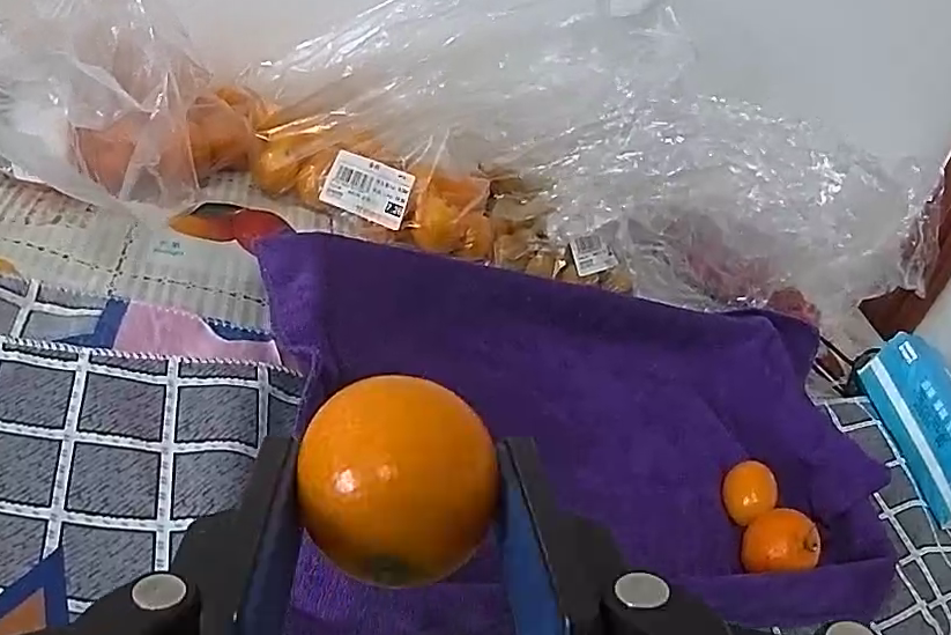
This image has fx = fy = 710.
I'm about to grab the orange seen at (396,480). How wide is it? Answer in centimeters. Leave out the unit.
3.1
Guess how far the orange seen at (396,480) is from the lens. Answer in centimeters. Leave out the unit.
9.9
